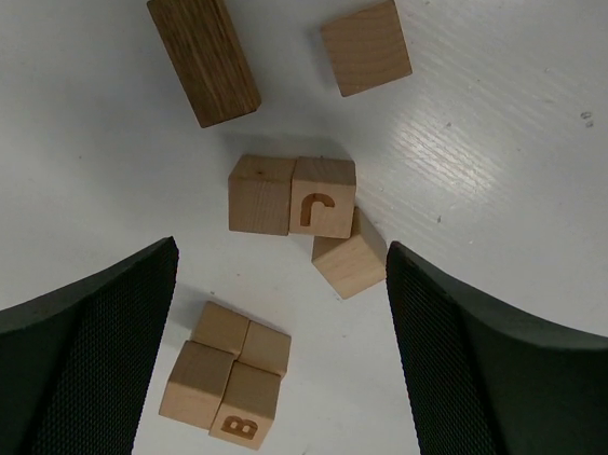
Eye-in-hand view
From the viewpoint of someone facing the lens, which side is the darker long block @ x=204, y=52 on when compared to the tilted cube @ x=351, y=262, left or right?
A) right
B) left
Answer: A
If this image were rotated 180 degrees, on which side of the single cube @ x=365, y=46 would the darker long block @ x=204, y=52 be, left or right?
A) left
B) right
Answer: B
